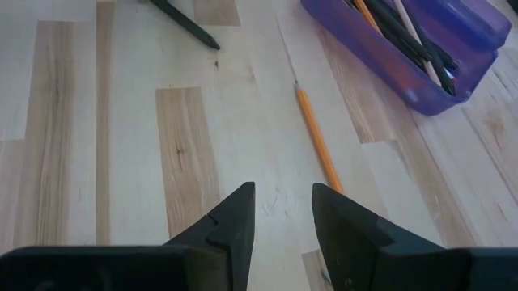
Give me the side offset to the black pen @ (204, 40), measured from the fingertips. Answer in millimetres. Roughly is fine. Count right as positive.
-64

Please check if the fingers are aligned to the orange pencil @ (329, 170) within 40 mm.
No.

Sideways move to line up with the purple supply box @ (464, 24), please. Answer in millimetres. Roughly is fine. Count right as positive.
+240

If the hand keeps moving straight where it points, how far until the fingertips are level with the black pen @ (204, 40) in millimetres? Roughly is fine.
176

The orange pencil @ (329, 170) — depth in millimetres? Roughly is fine.
227

which way in the cam pic up or down so the jaws face the black pen @ (204, 40)
up

